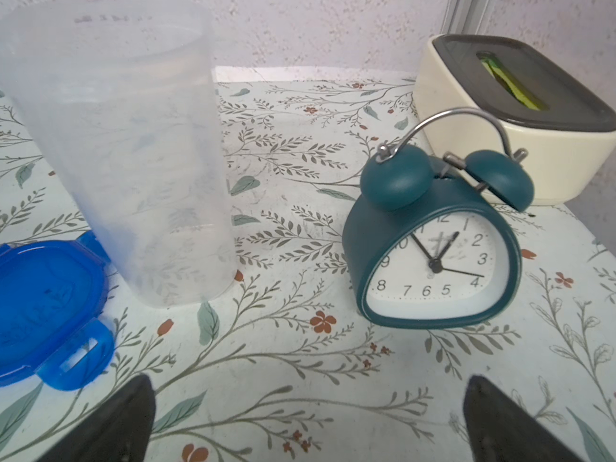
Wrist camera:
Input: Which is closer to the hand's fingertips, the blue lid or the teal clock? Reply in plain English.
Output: It's the teal clock that's closer.
